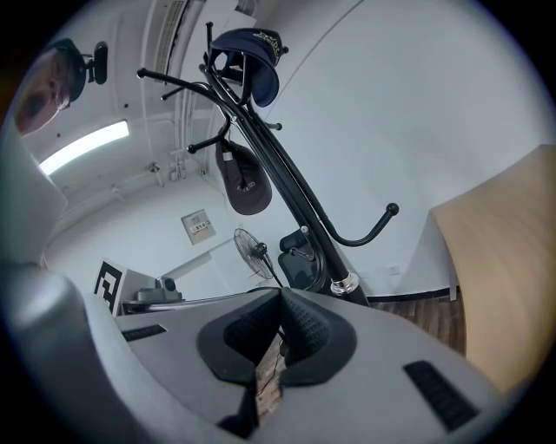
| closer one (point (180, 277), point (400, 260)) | Point (400, 260). |
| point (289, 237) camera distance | 1.35m. |
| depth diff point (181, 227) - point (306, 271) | 0.90m. |
